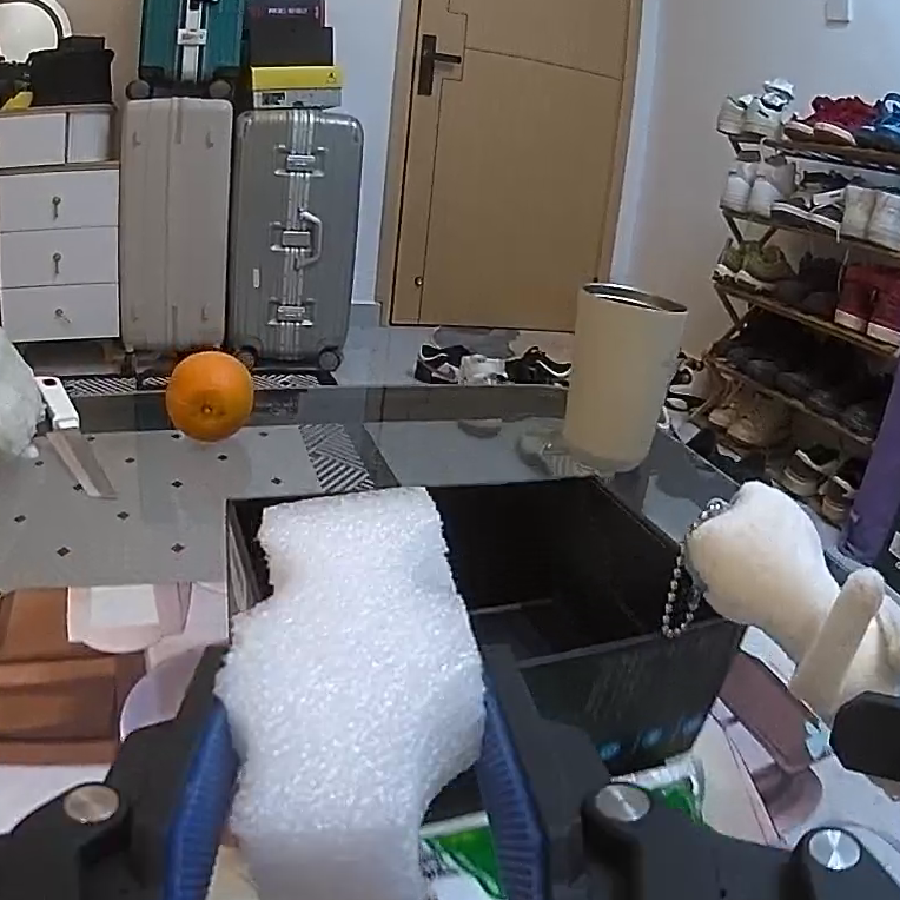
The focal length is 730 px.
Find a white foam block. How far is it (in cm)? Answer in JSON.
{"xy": [353, 675], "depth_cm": 10.6}
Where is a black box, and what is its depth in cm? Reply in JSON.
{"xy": [563, 580], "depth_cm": 35.4}
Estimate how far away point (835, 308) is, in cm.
142.0
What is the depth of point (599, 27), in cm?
222.1
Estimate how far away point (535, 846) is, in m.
0.07
